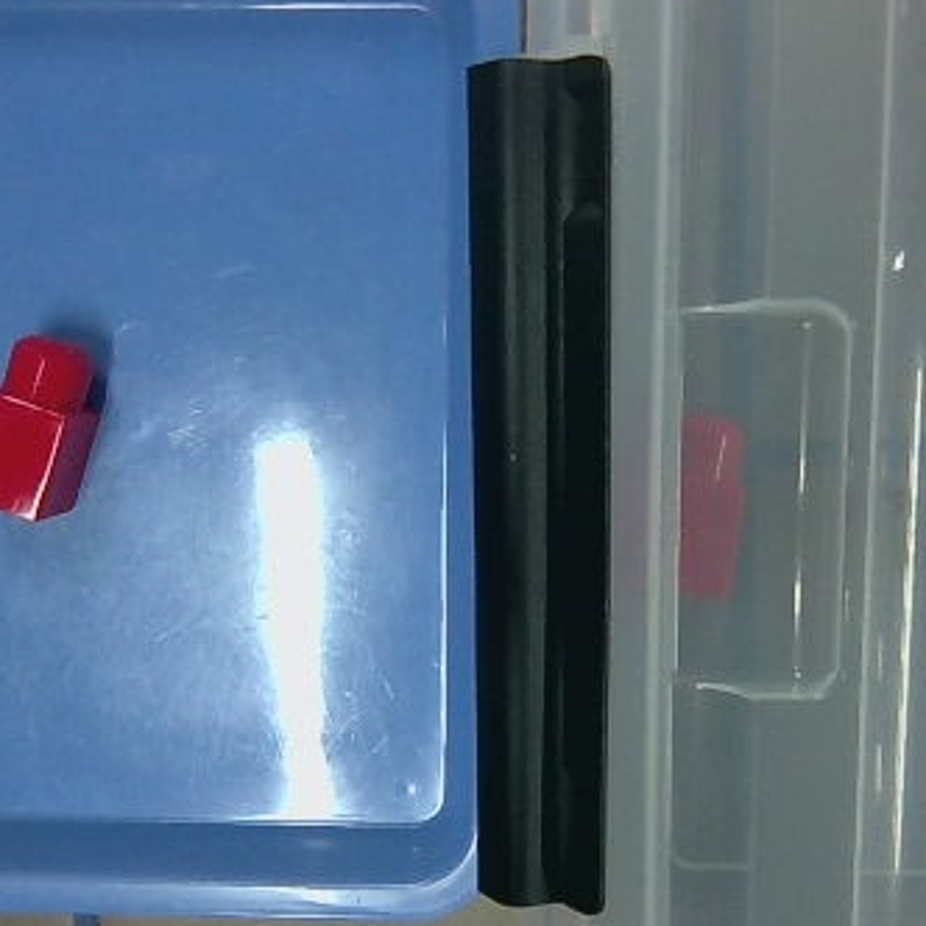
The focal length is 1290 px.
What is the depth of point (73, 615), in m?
0.459
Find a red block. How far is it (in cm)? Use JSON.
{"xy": [29, 433], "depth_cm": 41.9}
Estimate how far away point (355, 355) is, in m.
0.441
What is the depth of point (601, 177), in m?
0.255
